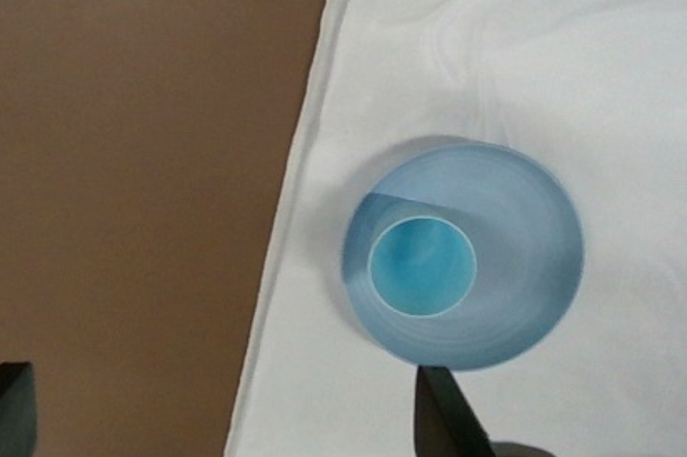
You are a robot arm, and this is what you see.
the cup L/R of the jaws ... Right.
lens-to-cup distance ... 0.545 metres.
the plate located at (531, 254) lateral position vs fingertips ... 0.232 metres right.
